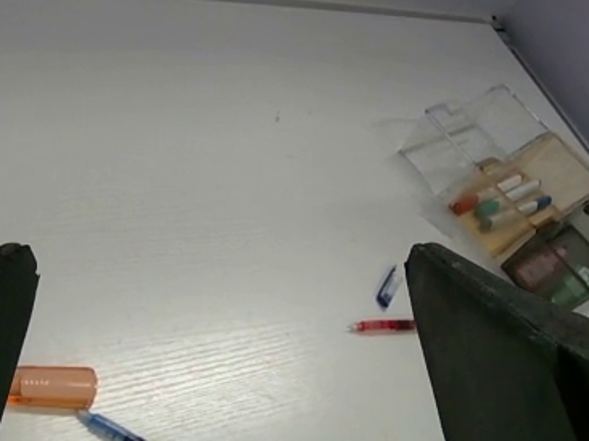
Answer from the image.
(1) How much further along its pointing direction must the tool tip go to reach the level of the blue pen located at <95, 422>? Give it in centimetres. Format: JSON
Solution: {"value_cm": 5.5}
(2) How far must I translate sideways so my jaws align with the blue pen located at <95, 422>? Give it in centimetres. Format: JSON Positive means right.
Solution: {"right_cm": -9.0}
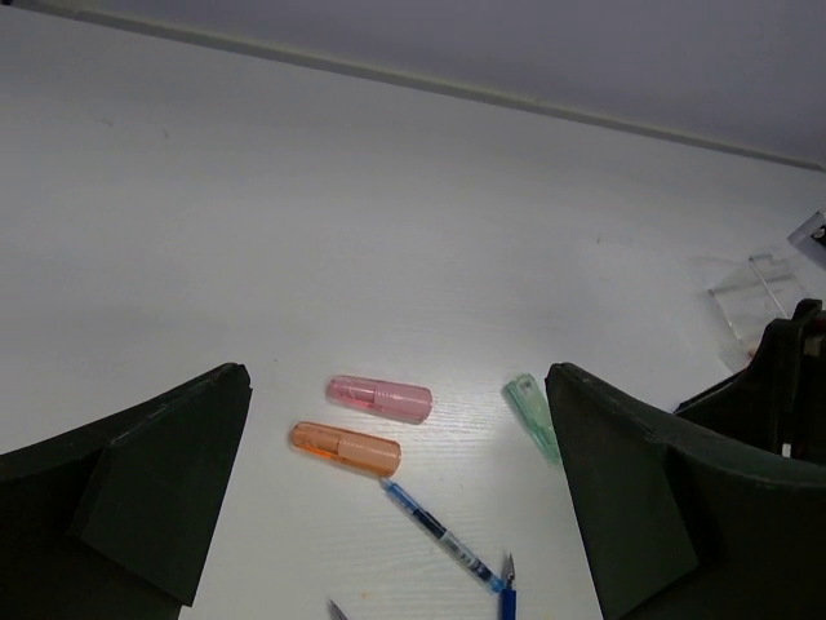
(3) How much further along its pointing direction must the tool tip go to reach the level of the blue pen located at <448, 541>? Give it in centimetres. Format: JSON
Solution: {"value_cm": 2.3}
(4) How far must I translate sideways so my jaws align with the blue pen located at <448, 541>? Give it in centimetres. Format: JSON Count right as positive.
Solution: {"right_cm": 2.9}
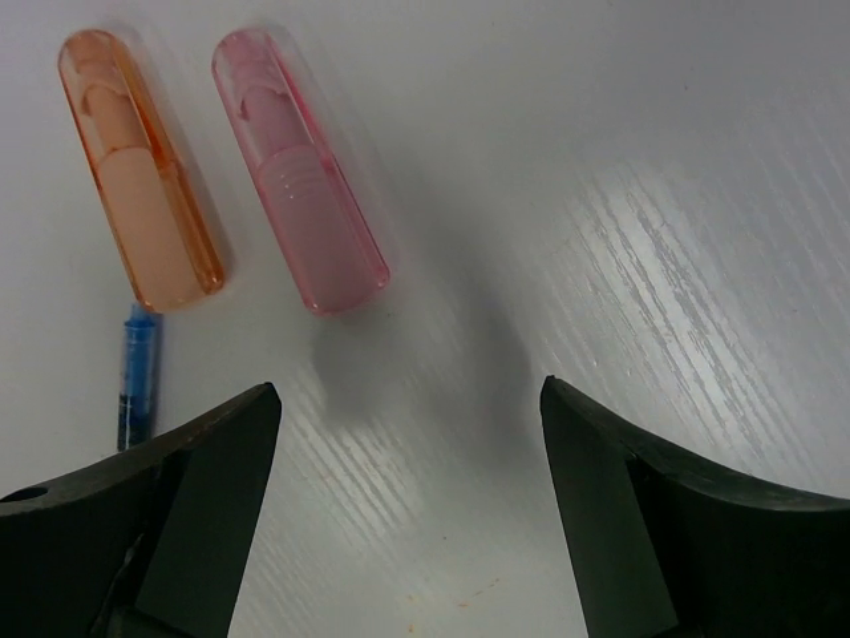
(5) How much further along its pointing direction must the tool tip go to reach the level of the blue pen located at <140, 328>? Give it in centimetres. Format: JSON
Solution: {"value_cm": 2.6}
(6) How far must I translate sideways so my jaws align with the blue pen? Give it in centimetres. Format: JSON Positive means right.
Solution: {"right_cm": -8.7}
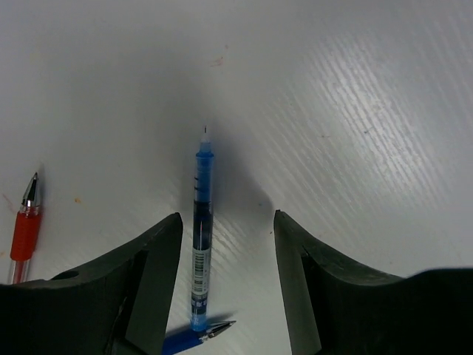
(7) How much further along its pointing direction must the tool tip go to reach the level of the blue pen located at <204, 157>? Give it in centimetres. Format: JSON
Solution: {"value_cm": 1.8}
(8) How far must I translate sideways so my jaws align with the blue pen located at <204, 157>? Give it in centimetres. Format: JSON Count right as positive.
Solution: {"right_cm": -1.1}
